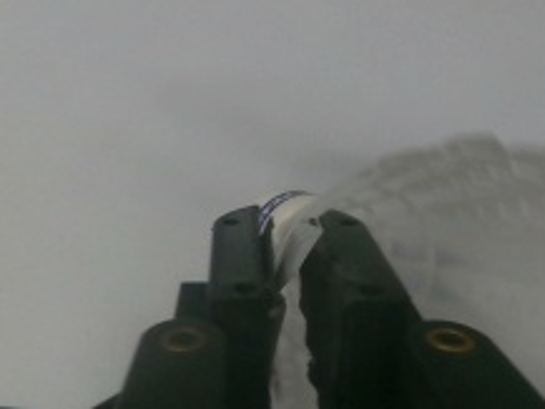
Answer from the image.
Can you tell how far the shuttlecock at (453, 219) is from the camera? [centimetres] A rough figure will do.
16
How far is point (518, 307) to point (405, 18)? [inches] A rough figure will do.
4
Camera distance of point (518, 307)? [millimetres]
138
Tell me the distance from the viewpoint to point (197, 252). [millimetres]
162
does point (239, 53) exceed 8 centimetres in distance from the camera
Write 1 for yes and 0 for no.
1
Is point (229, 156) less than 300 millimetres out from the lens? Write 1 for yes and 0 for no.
1
